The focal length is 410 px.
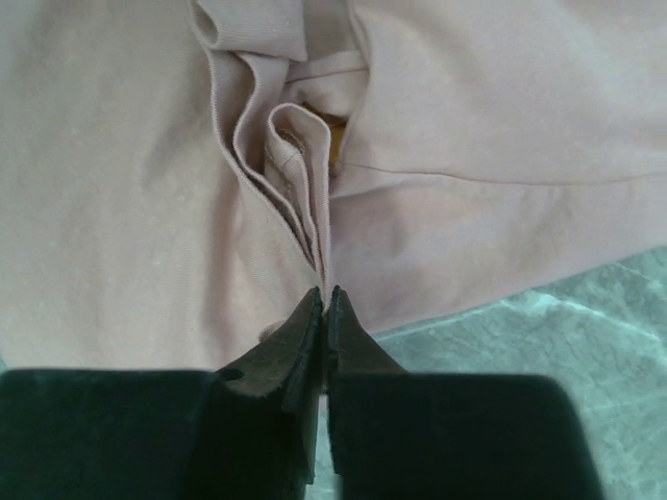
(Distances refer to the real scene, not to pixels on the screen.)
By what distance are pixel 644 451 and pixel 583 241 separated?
167 mm

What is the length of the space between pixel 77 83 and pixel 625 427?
0.352m

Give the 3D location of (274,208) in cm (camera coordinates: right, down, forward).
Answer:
(-2.6, -1.5, 15.9)

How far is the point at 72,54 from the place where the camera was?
0.174m

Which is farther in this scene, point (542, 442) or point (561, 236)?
point (561, 236)

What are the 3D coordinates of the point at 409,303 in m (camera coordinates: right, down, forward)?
(0.035, 0.029, 0.213)

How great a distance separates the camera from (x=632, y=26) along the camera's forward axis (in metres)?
0.181

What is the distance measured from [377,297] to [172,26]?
0.155 meters

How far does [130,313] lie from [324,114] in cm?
13.6

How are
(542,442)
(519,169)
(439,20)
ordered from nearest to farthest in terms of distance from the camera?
1. (542,442)
2. (439,20)
3. (519,169)

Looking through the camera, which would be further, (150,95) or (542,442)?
(150,95)

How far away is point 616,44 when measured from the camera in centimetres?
18.0

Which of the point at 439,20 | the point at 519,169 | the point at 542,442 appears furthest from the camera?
the point at 519,169

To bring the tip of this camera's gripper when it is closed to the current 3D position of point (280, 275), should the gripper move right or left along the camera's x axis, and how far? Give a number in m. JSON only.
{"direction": "left", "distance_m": 0.021}

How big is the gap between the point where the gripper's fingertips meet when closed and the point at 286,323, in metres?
0.042

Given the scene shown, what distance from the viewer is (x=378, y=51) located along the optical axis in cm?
16.6

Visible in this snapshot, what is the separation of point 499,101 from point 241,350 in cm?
16.8

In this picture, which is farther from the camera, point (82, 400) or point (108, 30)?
point (108, 30)

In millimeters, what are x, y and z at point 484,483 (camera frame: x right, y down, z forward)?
(10, 17, 29)

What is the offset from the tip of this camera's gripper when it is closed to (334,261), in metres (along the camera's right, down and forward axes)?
(0.002, -0.012, 0.050)

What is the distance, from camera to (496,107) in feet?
0.578

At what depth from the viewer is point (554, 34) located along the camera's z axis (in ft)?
0.568

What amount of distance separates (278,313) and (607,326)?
185mm

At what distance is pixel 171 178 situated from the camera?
0.624 ft

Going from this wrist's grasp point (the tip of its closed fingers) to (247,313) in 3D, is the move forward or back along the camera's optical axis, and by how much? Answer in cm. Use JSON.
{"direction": "forward", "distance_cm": 5.3}

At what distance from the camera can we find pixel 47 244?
0.633ft

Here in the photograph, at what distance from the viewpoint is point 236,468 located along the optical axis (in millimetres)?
42
